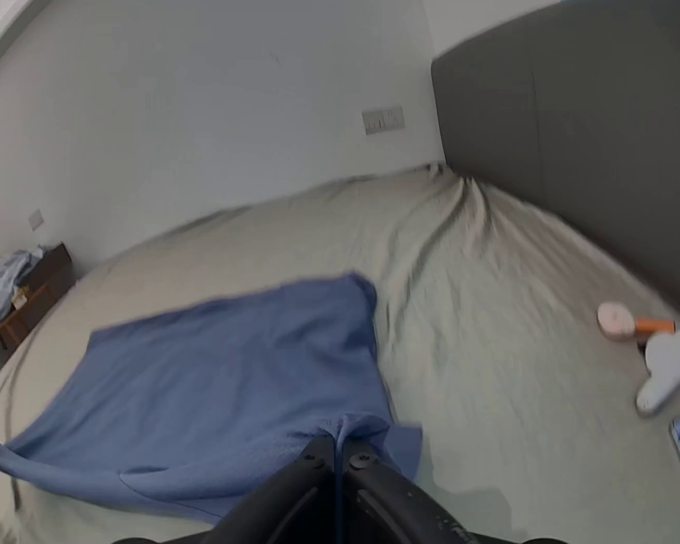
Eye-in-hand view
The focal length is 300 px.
Say whether the point at (360,281) is located less than 200 mm from the camera that shot this.
No

Quick one: depth of the point at (126,173) (millimetres)? Digits only.
1233

What distance separates the point at (218,234) from the camera (millimetres)? Digits only.
1050

Which of these two is further from the camera: the point at (272,117), the point at (354,266)?
point at (272,117)

